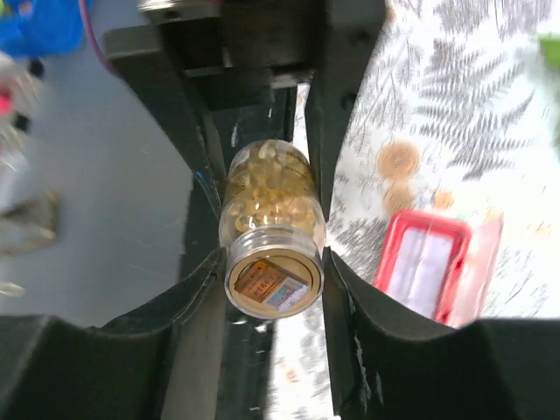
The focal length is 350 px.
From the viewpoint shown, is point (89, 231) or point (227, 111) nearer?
point (227, 111)

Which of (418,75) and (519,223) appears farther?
(418,75)

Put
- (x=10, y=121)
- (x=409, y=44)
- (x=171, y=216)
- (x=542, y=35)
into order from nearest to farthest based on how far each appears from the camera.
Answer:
(x=542, y=35) → (x=409, y=44) → (x=171, y=216) → (x=10, y=121)

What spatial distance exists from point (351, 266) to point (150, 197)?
0.281m

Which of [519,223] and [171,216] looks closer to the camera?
[519,223]

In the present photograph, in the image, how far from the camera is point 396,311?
83 millimetres

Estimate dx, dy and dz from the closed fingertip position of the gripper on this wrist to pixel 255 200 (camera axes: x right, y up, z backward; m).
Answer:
(-0.010, 0.025, -0.005)

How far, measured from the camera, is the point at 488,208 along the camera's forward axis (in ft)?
0.976

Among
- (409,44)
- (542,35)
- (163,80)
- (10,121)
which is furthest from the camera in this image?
(10,121)

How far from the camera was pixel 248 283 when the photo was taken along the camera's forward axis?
103 millimetres

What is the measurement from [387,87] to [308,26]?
252mm

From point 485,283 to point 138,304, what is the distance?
37.6cm

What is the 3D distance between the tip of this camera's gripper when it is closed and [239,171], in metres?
0.052

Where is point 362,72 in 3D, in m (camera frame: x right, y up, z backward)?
(0.034, 0.058, -0.141)

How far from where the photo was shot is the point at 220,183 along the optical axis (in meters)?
0.180

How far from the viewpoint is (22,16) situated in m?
0.542

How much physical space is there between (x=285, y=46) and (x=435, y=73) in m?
0.258

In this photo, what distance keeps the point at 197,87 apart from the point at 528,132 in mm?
289

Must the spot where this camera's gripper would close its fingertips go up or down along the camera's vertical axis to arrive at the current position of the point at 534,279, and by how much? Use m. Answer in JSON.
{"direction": "down", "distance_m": 0.034}

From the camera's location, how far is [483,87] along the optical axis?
0.322 metres

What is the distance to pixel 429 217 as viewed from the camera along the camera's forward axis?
0.981 feet

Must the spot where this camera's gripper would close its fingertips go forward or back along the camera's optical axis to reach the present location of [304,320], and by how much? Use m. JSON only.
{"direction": "back", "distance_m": 0.070}

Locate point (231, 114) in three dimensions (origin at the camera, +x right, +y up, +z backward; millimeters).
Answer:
(-62, 126, -434)

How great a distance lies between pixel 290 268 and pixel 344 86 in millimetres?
80

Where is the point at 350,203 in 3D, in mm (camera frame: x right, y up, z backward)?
(71, 10, -347)

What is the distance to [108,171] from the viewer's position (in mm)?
500

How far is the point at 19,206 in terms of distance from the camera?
0.546m
